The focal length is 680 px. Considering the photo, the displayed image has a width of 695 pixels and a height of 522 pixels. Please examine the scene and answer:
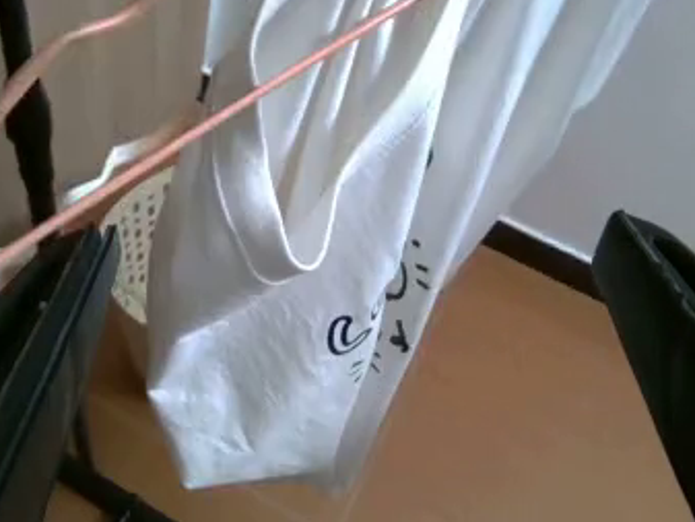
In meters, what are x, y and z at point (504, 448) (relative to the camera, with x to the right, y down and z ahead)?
(0.290, 0.348, 1.250)

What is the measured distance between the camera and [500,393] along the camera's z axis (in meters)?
1.327

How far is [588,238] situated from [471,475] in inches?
23.28

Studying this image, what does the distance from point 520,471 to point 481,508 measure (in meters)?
0.113

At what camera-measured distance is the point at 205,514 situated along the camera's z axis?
3.484 feet

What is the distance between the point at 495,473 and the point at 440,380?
0.665 feet

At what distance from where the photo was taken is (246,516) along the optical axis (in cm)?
107.4

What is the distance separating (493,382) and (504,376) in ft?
0.092

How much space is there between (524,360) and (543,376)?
0.048 m

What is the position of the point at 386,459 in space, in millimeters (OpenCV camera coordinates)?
(69, 353, 1191)

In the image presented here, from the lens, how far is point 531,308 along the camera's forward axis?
58.62 inches

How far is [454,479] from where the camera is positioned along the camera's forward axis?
1.190 metres

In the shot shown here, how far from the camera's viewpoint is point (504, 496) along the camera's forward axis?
3.901 ft

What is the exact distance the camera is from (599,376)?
1402 mm

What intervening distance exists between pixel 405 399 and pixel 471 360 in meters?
0.176

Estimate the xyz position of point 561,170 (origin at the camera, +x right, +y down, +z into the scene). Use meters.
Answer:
(0.434, -0.185, 1.385)

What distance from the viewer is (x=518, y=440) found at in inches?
49.84

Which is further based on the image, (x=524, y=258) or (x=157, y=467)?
(x=524, y=258)

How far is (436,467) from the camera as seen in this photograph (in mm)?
1198
